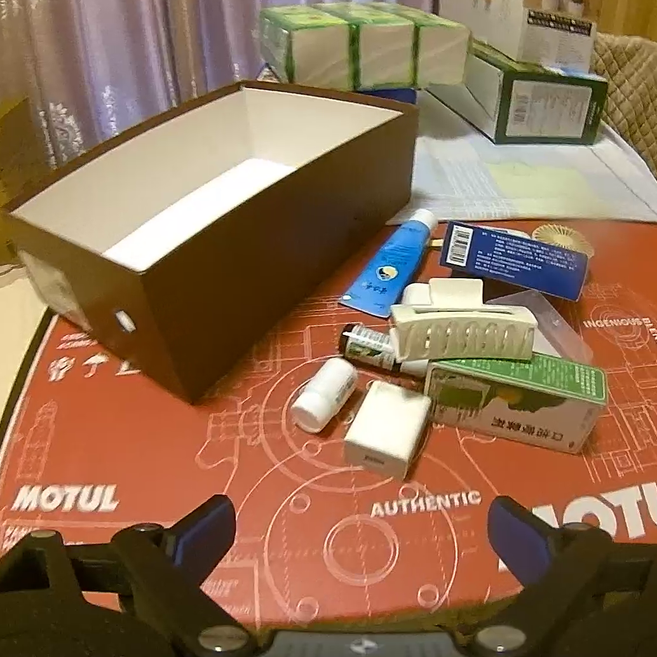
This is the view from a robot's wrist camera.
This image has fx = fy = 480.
If the bottle were picked up and set down at the brown box at (223, 238), which way would it have moved across the image: left or right?
Left

Is the bottle less broad than 10 millimeters?
Nope

To reach the brown box at (223, 238), which vertical direction in the picture must the bottle travel?
Up

